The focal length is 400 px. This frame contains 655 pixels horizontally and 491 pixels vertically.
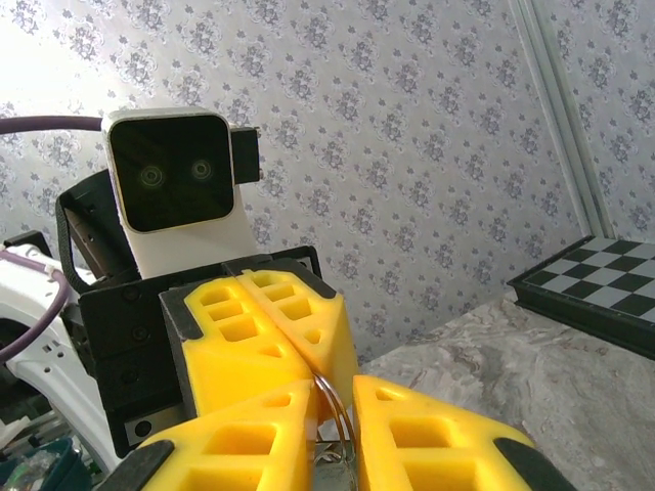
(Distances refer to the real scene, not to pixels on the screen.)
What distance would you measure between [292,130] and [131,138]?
572 mm

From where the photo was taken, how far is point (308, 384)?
8.7cm

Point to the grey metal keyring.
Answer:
(337,404)

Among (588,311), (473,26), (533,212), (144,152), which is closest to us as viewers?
(144,152)

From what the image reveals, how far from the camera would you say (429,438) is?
73 millimetres

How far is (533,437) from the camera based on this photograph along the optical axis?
16.82 inches

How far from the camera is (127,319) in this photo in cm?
14.5

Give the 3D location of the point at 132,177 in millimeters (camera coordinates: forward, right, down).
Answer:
(143, -71, -25)

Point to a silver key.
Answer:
(333, 477)

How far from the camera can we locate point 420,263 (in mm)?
759

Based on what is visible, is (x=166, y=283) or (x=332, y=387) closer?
(x=332, y=387)

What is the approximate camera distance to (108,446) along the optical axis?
0.401 meters

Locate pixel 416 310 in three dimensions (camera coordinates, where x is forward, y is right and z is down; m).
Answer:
(0.774, 0.169, 0.125)

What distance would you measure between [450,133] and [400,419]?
0.725 metres

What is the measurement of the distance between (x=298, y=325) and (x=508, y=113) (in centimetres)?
75.4

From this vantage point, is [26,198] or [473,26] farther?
[473,26]

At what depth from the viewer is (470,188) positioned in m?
0.747

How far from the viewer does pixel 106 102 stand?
25.34 inches

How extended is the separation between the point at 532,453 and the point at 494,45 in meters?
0.801
